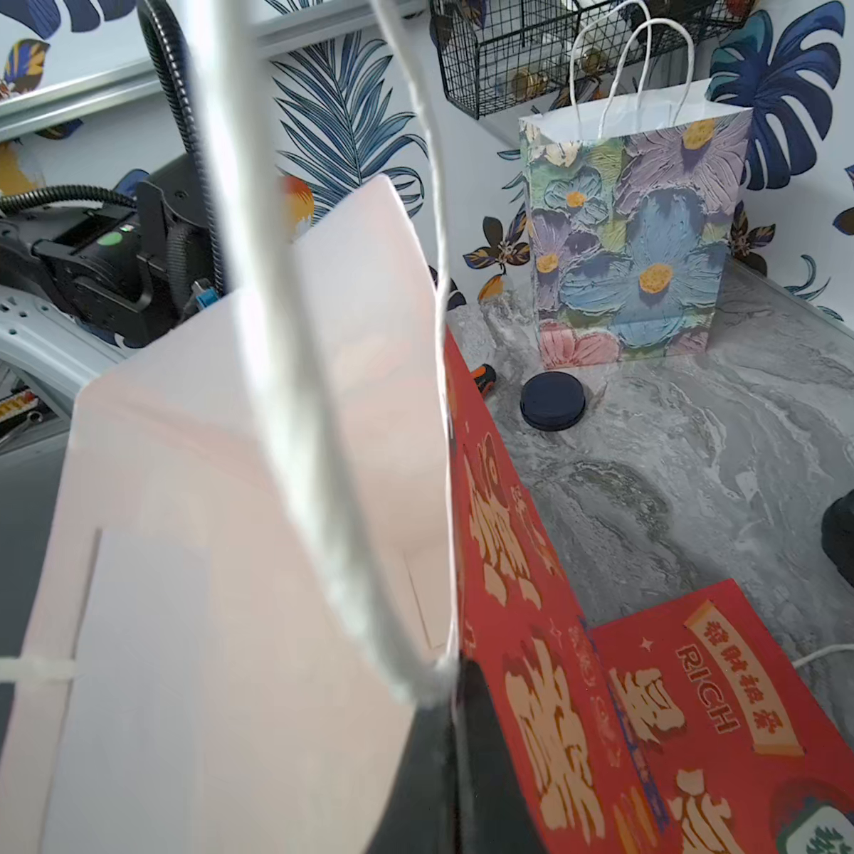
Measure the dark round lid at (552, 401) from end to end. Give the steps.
Real size ≈ 7.8 cm
Edges: (521, 401), (585, 401)
Size in the image = 585 − 521 = 64 px
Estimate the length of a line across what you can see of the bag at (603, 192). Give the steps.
Real size ≈ 21.4 cm
Edges: (527, 200), (739, 180)
Size in the image = √((739 − 527)² + (200 − 180)²) = 213 px
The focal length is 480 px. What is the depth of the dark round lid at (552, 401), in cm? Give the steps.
Depth = focal length × real size ÷ size in the image = 480 × 7.8 ÷ 64 = 58.5 cm
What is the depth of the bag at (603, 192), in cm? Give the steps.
Depth = focal length × real size ÷ size in the image = 480 × 21.4 ÷ 213 = 48.2 cm
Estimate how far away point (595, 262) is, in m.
0.555
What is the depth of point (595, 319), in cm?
60.4
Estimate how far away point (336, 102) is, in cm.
63.5
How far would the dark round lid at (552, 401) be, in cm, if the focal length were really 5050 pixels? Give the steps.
Depth = focal length × real size ÷ size in the image = 5050 × 7.8 ÷ 64 = 615.5 cm
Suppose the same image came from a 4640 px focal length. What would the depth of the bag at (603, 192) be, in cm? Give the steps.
Depth = focal length × real size ÷ size in the image = 4640 × 21.4 ÷ 213 = 466.2 cm
